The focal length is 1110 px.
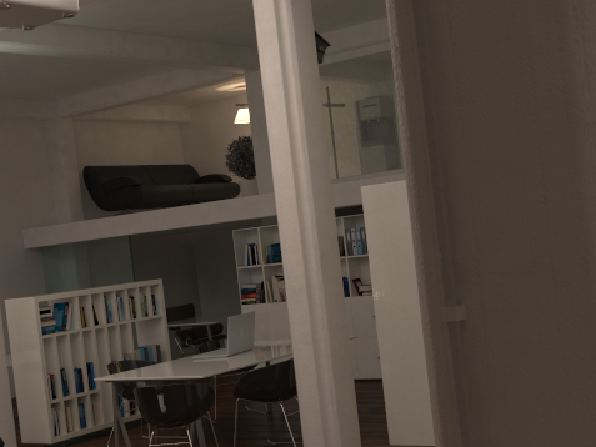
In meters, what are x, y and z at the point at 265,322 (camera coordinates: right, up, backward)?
(-0.52, -1.58, -17.55)

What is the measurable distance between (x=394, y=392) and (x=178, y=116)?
43.1 ft

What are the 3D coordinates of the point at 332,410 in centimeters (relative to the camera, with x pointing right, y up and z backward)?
(31, -168, -992)

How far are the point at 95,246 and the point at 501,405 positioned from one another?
1785 centimetres

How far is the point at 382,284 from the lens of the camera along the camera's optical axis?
11.5 metres

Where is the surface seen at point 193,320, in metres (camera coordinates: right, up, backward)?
(-1.97, -1.82, -20.64)

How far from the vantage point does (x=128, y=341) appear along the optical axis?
14.6m

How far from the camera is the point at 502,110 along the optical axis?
6.82 ft

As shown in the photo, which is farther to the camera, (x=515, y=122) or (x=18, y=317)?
(x=18, y=317)

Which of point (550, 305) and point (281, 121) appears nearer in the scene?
point (550, 305)

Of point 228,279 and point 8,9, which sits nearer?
point 8,9

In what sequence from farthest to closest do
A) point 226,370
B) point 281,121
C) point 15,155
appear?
point 15,155
point 226,370
point 281,121

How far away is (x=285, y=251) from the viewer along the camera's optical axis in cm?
1003

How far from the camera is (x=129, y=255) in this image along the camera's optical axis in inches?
751

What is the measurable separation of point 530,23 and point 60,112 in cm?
1915

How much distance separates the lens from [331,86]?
17395 millimetres

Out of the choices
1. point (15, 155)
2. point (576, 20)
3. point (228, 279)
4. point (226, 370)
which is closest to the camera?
point (576, 20)

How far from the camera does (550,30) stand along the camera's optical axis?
79.6 inches

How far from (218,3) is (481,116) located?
489 inches

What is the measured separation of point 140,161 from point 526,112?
2114 cm

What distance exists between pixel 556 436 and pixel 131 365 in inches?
463

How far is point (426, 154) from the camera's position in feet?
7.12

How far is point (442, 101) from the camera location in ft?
7.04
